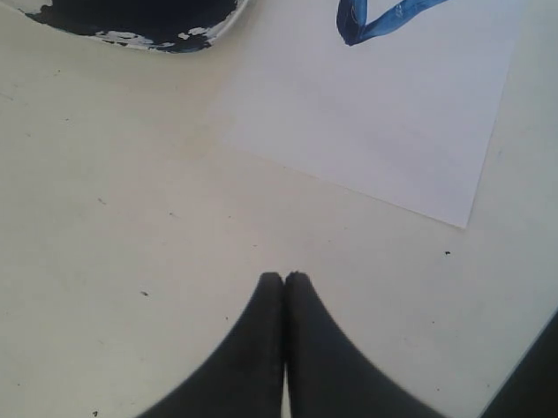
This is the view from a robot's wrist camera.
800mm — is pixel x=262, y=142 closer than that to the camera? Yes
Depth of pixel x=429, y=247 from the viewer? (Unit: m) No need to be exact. 0.31
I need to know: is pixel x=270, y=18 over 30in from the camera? No
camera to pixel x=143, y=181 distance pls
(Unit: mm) 329
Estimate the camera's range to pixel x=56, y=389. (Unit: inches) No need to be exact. 12
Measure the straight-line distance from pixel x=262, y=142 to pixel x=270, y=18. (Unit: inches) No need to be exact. 4
